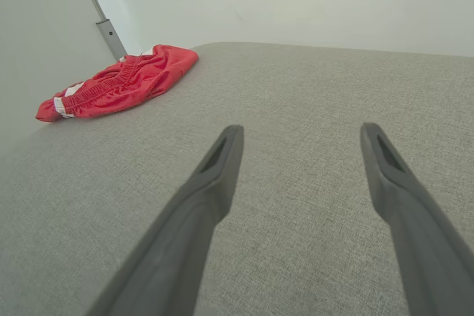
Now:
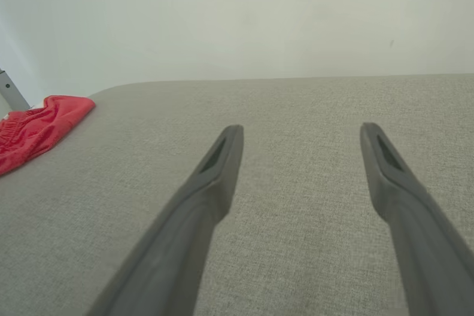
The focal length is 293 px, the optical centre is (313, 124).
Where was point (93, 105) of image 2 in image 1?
[196, 57]
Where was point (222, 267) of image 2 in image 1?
[356, 225]
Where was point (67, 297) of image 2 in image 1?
hidden
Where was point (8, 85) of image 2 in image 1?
[111, 33]
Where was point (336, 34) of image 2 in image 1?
[442, 7]
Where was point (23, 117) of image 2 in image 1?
[138, 60]
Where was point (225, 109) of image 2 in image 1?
[331, 73]
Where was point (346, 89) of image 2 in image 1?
[463, 66]
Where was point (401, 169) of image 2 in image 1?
on the gripper
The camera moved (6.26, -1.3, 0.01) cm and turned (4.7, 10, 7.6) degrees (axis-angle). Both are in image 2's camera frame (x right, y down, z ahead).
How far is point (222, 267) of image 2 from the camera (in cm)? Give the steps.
In image 1: (356, 225)
Lens distortion: small
Corrected for the turn = (356, 225) rotated by (-4.7, -10, -7.6) degrees = (320, 248)
Parallax in x = 320 - 222 = 98 px
Pixels from centre = 320 - 313 = 7 px
Depth = (focal length * move right - pixels from centre * move ahead) / parallax = (293 * 6.26 - 7 * 0.01) / 98 = (1834.18 - 0.07) / 98 = 1834.11 / 98 = 18.7 cm
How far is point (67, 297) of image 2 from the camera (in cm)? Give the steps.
In image 1: hidden, so can't triangulate
Estimated depth: about 18.9 cm
